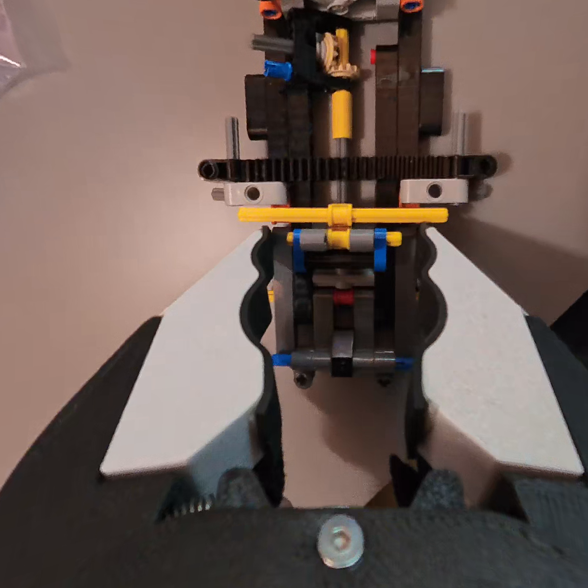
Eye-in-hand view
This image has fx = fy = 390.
Depth check: is the point at [293, 73] in front of the point at [149, 386] from the camera's point of view? no
How far is the long lego chassis seen at [339, 119] from where the picture was taken? 0.135 m
how much behind the point at [580, 568] is the point at [505, 288] 0.097 m
Find the depth of the point at [115, 40]. 0.164 m
Taking the point at [426, 319] as the closer one, how much farther is the point at [477, 158]? 0.023 m
How far is the point at [115, 40] to the long lego chassis seen at [339, 119]? 0.102 m
Based on this photo, what's the distance between the point at [580, 568] and the point at [505, 288]? 0.114 m
